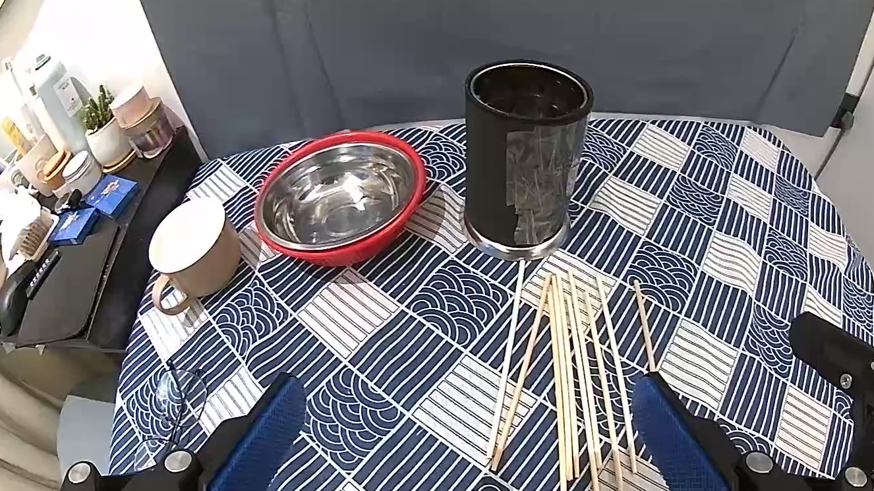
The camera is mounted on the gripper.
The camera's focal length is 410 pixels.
The black cylindrical holder located at 532,144 has a width of 9.5 cm.
Measured from the camera, the tan mug located at 195,248 is 33.6 cm away.
Relative to the camera, the black cylindrical holder located at 532,144 sits at a depth of 29.7 cm.
